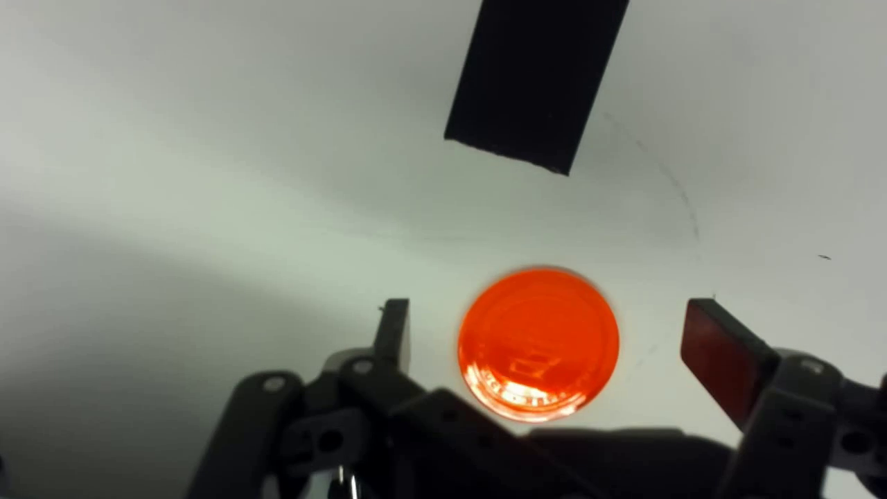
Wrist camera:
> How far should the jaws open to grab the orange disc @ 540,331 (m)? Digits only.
0.066
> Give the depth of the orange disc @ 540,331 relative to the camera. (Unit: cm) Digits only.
20.8
